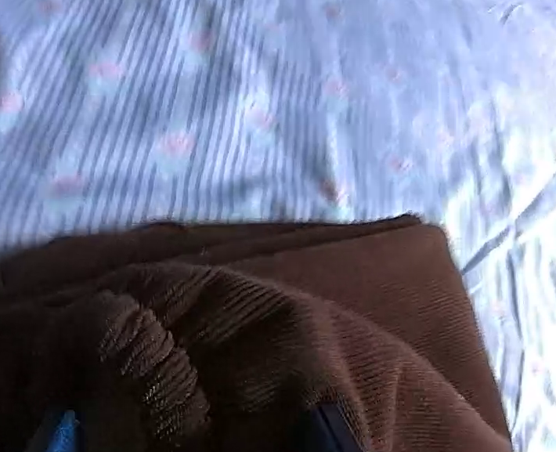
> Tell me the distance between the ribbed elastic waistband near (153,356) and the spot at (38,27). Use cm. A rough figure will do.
about 24 cm
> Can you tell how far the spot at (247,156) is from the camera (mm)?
about 279 mm
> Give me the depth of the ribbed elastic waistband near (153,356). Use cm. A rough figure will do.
about 11 cm
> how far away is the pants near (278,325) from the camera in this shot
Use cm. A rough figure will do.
about 12 cm
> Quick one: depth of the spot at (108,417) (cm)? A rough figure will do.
about 10 cm
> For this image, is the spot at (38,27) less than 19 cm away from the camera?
nope
